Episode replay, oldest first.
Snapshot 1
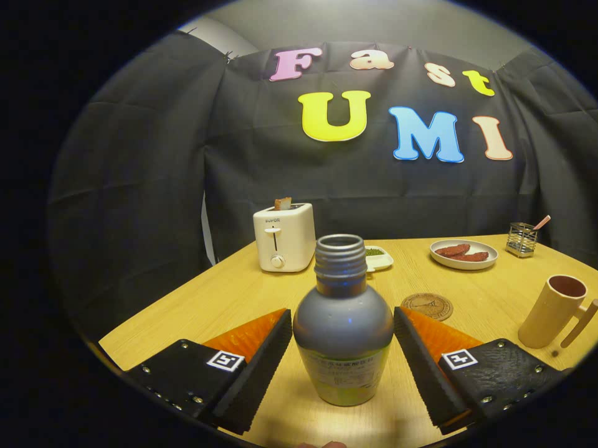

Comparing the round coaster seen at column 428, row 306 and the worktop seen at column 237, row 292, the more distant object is the worktop.
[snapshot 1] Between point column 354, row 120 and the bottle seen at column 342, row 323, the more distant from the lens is point column 354, row 120.
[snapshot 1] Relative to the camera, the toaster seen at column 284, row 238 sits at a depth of 18 inches.
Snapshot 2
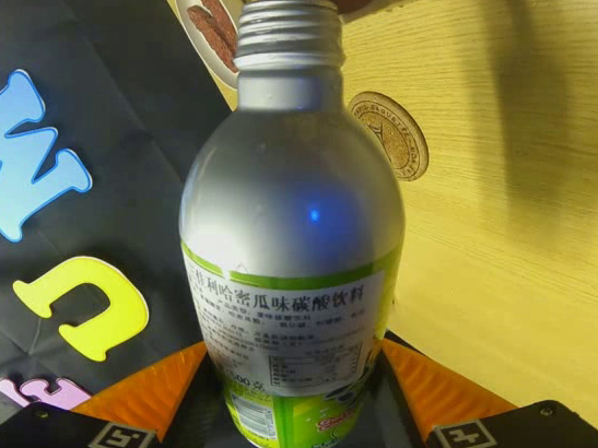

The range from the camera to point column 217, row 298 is 4 inches.
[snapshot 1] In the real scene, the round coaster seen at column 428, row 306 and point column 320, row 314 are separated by 11 inches, point to point.
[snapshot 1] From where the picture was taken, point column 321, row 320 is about 4 inches away.
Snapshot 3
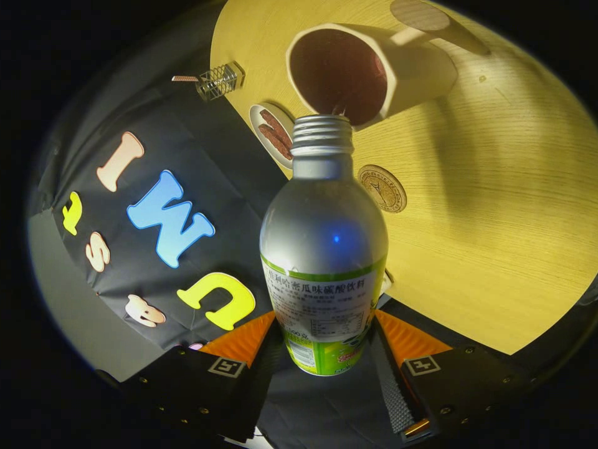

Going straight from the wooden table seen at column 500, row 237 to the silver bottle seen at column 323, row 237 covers 10 inches.
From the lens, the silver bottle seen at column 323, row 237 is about 3 inches away.
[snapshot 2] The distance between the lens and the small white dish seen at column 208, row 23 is 16 inches.
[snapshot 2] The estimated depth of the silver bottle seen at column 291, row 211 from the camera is 3 inches.
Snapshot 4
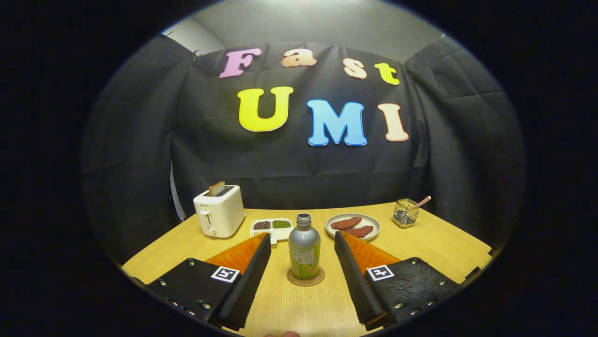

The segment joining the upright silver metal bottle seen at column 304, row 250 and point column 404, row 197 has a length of 36 inches.
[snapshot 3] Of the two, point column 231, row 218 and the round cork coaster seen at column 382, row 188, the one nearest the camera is the round cork coaster seen at column 382, row 188.
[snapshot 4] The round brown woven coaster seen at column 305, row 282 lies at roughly 11 inches from the camera.
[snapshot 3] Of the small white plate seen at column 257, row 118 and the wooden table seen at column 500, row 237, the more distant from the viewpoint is the small white plate.
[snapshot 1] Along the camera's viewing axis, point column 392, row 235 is 30 inches out.
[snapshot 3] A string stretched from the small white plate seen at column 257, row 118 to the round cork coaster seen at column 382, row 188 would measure 14 inches.
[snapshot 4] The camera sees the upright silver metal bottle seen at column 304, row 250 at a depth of 9 inches.
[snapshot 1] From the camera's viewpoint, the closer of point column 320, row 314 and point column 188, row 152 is point column 320, row 314.
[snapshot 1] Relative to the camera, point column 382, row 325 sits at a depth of 4 inches.
